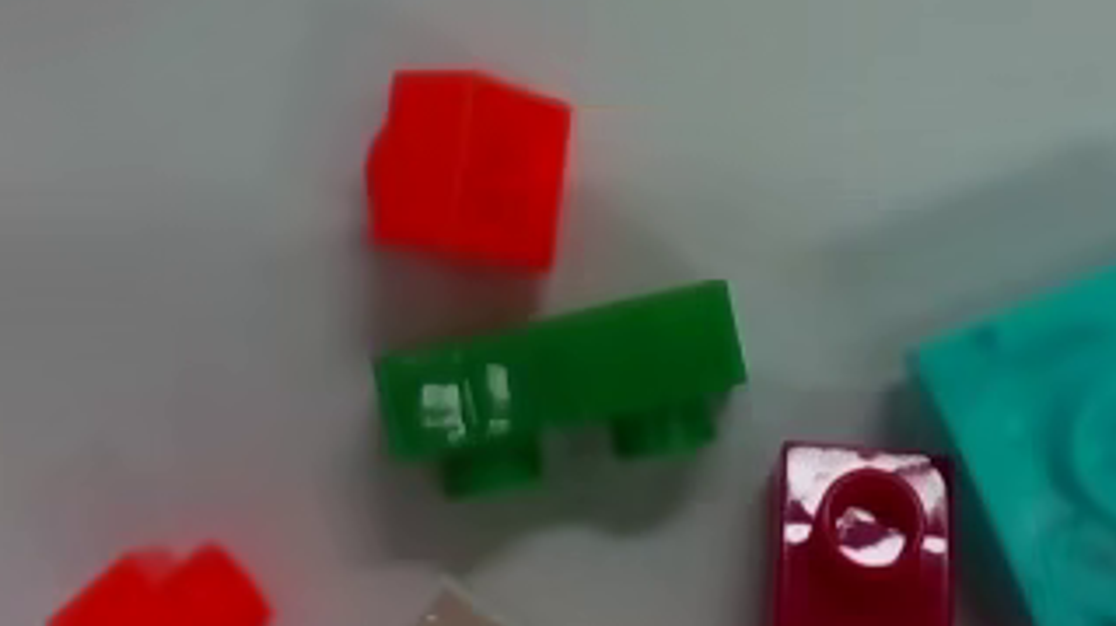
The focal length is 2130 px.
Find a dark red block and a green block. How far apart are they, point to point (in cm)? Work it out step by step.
Dark red block: at (858, 515), depth: about 18.4 cm
Green block: at (648, 365), depth: about 18.2 cm
Offset in the image plane: about 2.2 cm
Depth offset = 18.4 - 18.2 = 0.2 cm
Straight-line distance = sqrt(offset in the image plane^2 + depth offset^2) = sqrt(2.2^2 + 0.2^2) = 2.2 cm
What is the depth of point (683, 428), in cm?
18.6
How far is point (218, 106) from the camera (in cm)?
20.1
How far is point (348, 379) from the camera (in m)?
0.20
